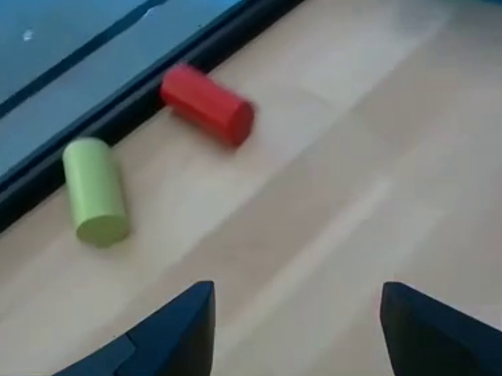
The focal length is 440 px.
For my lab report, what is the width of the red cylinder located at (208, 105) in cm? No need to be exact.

approximately 3 cm

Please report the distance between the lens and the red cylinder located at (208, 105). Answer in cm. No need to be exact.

approximately 27 cm

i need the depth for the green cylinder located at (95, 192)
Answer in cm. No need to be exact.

approximately 25 cm

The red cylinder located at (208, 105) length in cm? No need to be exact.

approximately 7 cm

